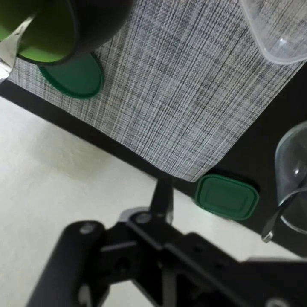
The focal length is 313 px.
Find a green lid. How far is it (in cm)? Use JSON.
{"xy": [226, 197], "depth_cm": 45.6}
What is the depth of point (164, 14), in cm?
30.0
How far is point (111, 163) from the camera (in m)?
0.464
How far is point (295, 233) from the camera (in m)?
0.477
